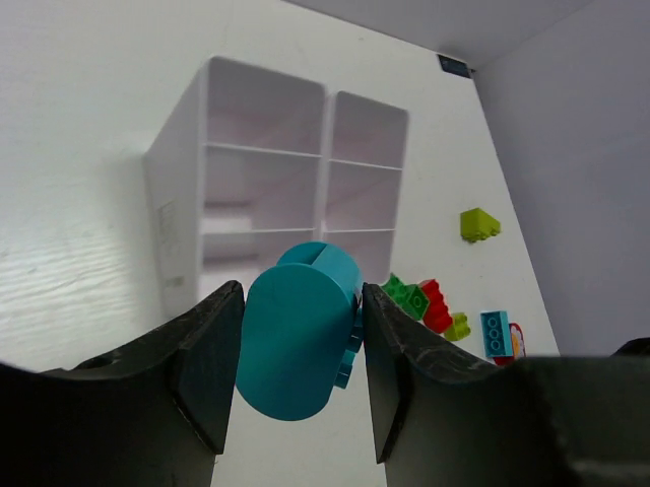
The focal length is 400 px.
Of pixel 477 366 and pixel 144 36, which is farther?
pixel 144 36

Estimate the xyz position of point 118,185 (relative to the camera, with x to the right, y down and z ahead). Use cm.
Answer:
(-15.7, -4.9, 31.3)

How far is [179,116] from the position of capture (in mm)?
263

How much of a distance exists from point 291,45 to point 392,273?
0.972 feet

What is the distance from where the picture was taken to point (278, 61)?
45.3 cm

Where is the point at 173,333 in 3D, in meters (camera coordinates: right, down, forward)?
(-0.034, 0.020, 0.094)

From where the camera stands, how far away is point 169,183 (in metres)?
0.284

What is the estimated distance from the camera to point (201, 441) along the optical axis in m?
0.093

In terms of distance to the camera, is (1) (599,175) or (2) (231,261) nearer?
(2) (231,261)

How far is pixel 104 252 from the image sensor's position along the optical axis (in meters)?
0.296

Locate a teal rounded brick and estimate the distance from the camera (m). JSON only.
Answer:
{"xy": [302, 340], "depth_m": 0.143}

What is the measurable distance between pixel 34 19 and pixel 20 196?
0.142 meters

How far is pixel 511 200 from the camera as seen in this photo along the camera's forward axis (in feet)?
2.650

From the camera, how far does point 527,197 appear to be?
0.788m

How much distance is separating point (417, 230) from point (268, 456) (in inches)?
13.37

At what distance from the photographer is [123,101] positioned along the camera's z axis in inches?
12.99

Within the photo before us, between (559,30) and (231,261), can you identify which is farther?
(559,30)

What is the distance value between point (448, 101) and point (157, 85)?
0.510 m
